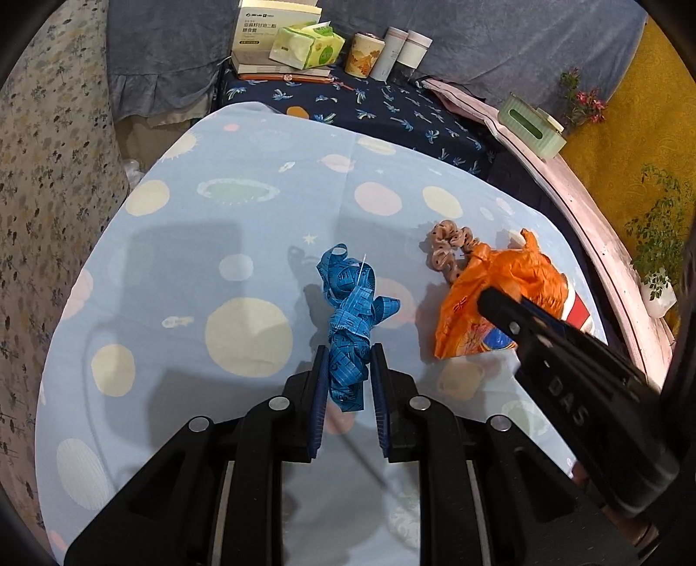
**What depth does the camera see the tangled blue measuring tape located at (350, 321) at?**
128 millimeters

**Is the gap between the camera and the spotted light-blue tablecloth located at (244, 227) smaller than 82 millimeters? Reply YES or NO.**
NO

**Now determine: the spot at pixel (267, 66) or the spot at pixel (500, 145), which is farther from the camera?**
the spot at pixel (500, 145)

